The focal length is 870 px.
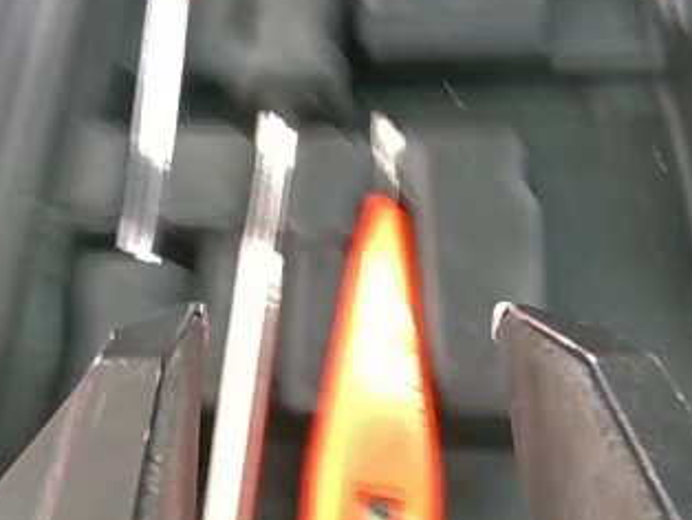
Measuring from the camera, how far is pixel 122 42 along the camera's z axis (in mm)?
172

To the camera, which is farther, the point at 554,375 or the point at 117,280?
the point at 117,280

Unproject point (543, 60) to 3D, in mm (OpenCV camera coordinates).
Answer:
(36, -37, 164)

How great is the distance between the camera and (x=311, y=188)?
0.478 ft

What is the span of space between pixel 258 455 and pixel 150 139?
2.48 inches

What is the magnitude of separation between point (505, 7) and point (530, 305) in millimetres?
63

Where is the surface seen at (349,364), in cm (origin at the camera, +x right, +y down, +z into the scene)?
(0.0, 1.5, 12.6)

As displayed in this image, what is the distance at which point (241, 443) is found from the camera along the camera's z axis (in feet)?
0.41

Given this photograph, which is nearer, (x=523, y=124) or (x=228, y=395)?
(x=228, y=395)

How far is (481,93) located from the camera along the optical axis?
16.8 cm

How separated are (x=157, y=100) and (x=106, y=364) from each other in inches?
3.10

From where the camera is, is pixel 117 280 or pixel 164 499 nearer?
pixel 164 499

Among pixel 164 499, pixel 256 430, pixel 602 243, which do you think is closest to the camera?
pixel 164 499

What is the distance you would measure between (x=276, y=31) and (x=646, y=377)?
3.87 inches

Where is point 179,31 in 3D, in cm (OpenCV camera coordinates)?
(-3.3, -4.5, 17.2)

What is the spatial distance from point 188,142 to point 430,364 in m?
0.06

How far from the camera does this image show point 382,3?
0.540 feet

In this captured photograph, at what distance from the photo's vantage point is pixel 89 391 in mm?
85

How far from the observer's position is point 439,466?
12.2 centimetres

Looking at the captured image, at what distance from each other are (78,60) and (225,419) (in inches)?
3.10

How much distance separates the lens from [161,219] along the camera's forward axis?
148 mm

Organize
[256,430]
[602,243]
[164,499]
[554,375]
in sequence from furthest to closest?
1. [602,243]
2. [256,430]
3. [554,375]
4. [164,499]

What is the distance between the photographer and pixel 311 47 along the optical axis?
157 mm
